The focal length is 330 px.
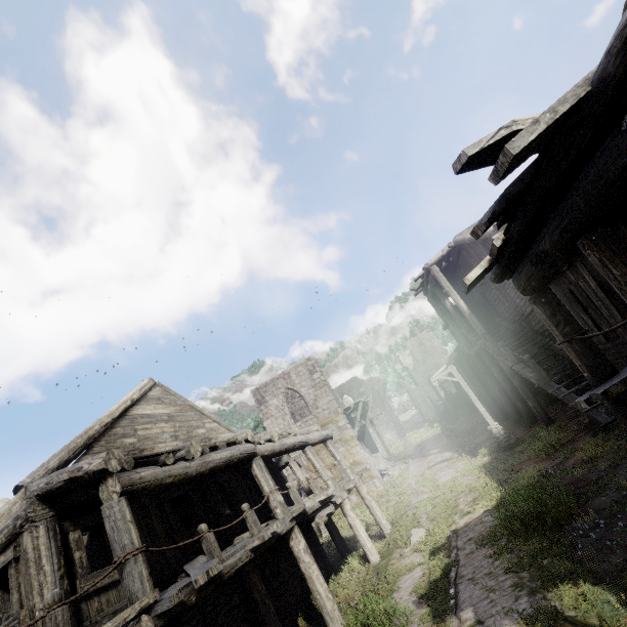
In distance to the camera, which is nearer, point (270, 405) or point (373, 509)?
point (373, 509)

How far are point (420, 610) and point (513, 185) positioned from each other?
8046 mm

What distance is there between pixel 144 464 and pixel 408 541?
9114mm

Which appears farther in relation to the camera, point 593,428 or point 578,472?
point 593,428

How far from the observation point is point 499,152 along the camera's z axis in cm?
339

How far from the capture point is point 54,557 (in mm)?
6140

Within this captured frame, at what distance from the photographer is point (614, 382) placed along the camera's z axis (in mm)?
4779

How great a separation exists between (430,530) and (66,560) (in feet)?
32.6

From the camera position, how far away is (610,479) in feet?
26.0

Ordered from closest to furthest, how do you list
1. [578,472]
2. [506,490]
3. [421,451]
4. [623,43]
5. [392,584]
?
[623,43]
[392,584]
[578,472]
[506,490]
[421,451]

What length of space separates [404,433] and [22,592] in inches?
1779

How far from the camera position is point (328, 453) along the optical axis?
2458 cm

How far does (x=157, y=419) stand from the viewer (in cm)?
1109

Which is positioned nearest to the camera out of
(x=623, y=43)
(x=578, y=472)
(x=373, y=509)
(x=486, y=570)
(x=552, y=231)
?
(x=623, y=43)

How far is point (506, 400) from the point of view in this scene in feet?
68.9

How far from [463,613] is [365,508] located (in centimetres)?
1474

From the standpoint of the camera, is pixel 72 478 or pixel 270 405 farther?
pixel 270 405

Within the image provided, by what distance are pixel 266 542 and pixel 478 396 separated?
24615 mm

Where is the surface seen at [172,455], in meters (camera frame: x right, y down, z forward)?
(-3.32, 3.34, 7.65)

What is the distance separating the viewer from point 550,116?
9.12 feet

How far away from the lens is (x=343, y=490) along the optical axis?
1283 cm

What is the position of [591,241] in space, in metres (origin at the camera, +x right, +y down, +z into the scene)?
(3.25, -0.84, 3.88)

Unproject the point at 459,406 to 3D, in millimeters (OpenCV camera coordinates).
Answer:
(19066, 12173, 42979)
